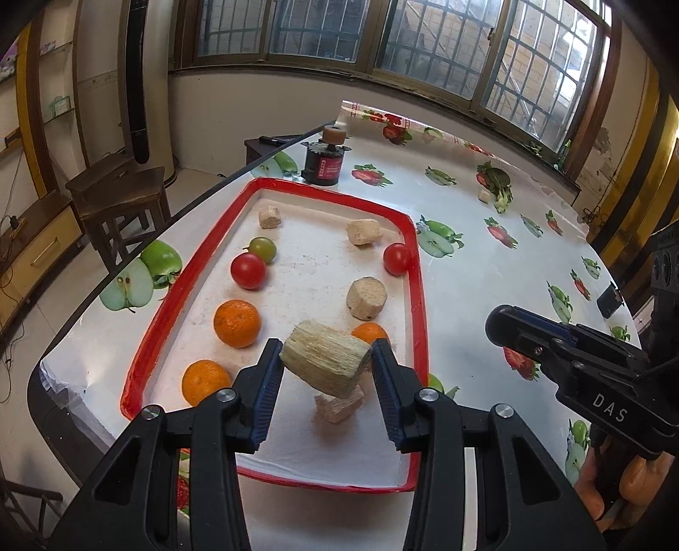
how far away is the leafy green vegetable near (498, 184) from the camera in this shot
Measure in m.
0.530 m

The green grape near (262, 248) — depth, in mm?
241 mm

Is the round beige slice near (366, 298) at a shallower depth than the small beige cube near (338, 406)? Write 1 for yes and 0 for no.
0

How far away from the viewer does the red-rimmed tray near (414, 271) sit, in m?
0.259 m

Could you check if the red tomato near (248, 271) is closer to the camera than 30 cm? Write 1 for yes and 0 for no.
1

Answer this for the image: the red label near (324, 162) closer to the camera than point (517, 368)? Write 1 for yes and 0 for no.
0

